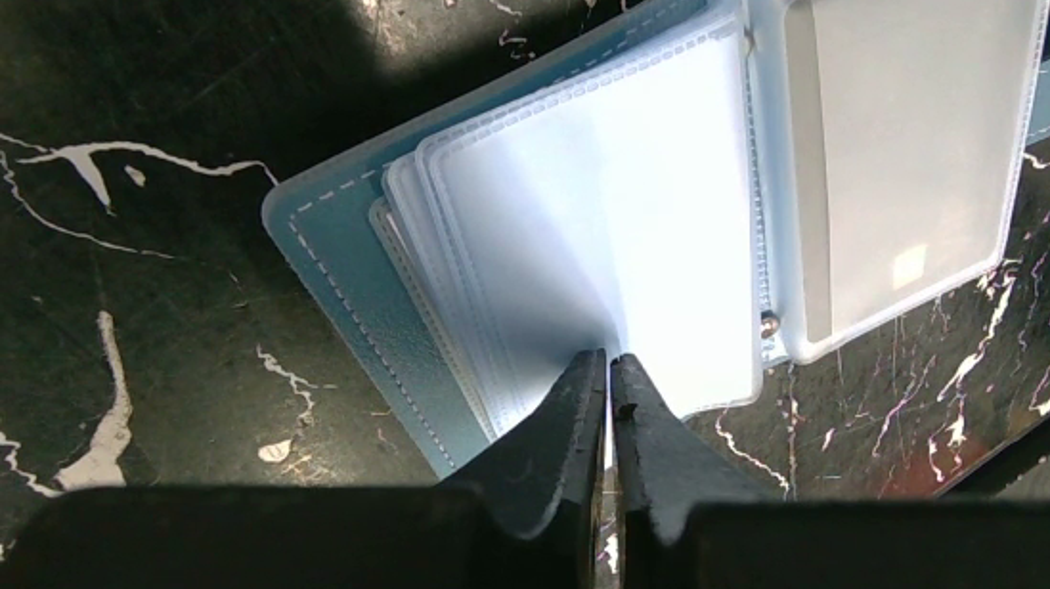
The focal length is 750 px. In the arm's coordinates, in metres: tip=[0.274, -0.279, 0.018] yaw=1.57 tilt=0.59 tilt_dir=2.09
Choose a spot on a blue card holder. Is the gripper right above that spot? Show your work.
Blue card holder: pixel (326, 215)
Spot straight below the gripper: (585, 342)
Offset right in the image ≈ -0.045 m
Offset up in the image ≈ 0.047 m
Image right, in the arm's axes = (cos(yaw), sin(yaw)) = (cos(1.57), sin(1.57)) = (0.001, 1.000)
Image up, in the arm's axes = (-sin(yaw), cos(yaw)) = (-1.000, 0.001)
Move = offset right * image right + offset up * image up = -0.045 * (0.001, 1.000) + 0.047 * (-1.000, 0.001) = (-0.047, -0.045) m
Goal = tip + move = (0.274, -0.279) + (-0.047, -0.045) = (0.227, -0.324) m
Distance to move = sqrt((-0.047)^2 + (-0.045)^2) = 0.065 m
Lined up (within 0.02 m)? 0.065 >= 0.02, so no
